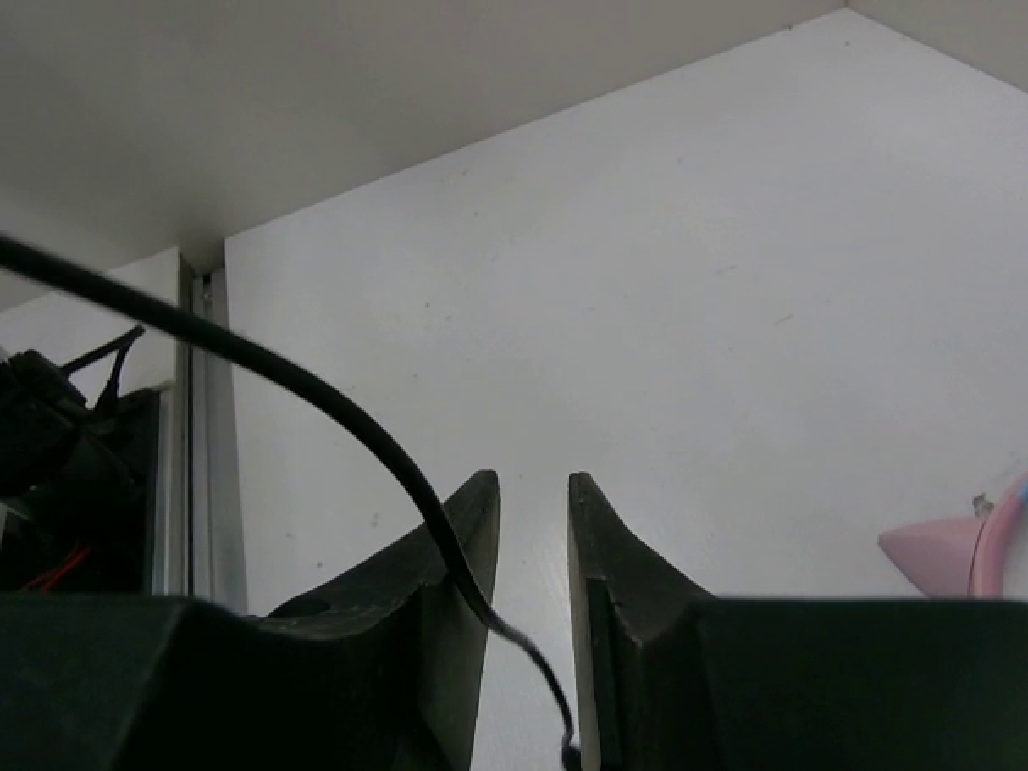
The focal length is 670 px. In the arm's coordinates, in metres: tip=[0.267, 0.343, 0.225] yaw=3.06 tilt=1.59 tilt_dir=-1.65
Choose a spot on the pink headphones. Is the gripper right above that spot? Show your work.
Pink headphones: pixel (954, 558)
Where the gripper would land: (623, 739)
Error right in the picture ≈ 0.160 m
Error up in the picture ≈ 0.065 m
Picture right, in the arm's axes = (cos(yaw), sin(yaw)) = (cos(3.06), sin(3.06)) = (-0.997, 0.082)
Picture up, in the arm's axes = (-sin(yaw), cos(yaw)) = (-0.082, -0.997)
Move = error right * picture right + error up * picture up = 0.160 * (-0.997, 0.082) + 0.065 * (-0.082, -0.997) = (-0.165, -0.052) m
Target = tip + move = (0.267, 0.343) + (-0.165, -0.052) = (0.102, 0.291) m
Length of the move = sqrt((-0.165)^2 + (-0.052)^2) = 0.173 m
Lined up (within 0.02 m)? 0.173 >= 0.02, so no
